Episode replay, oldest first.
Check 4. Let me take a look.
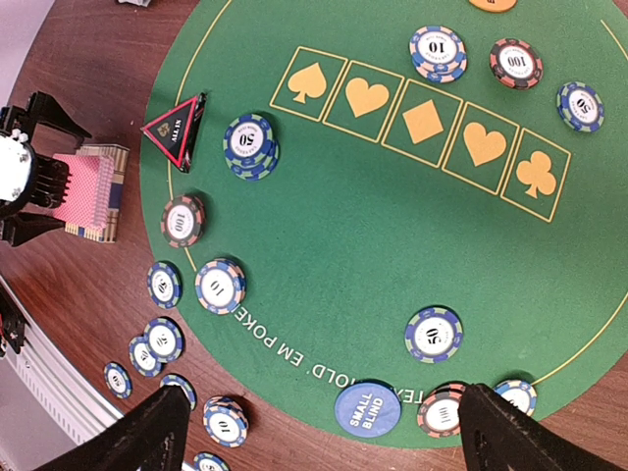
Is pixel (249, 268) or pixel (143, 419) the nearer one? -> Pixel (143, 419)
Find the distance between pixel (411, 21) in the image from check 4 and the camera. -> Roughly 8.5 inches
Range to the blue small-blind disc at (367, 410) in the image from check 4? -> Roughly 8.6 inches
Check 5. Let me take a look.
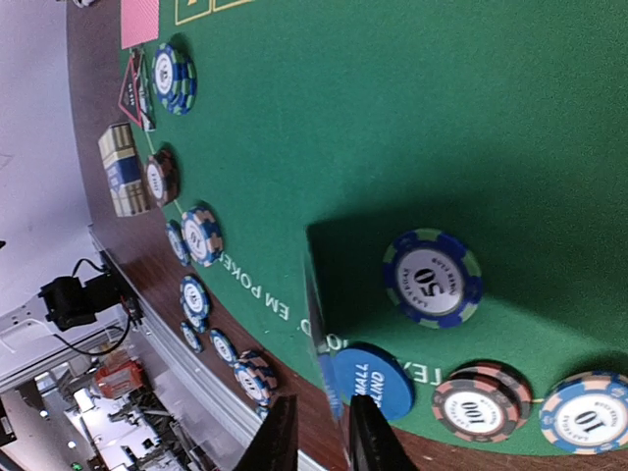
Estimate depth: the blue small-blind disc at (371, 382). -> Roughly 6.0 inches
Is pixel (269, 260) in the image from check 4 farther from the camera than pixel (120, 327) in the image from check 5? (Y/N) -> N
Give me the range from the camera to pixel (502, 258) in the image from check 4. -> Roughly 8.0 inches
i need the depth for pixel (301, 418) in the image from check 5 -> Roughly 9.3 inches
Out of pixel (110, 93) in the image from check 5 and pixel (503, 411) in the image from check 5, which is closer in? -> Pixel (503, 411) in the image from check 5
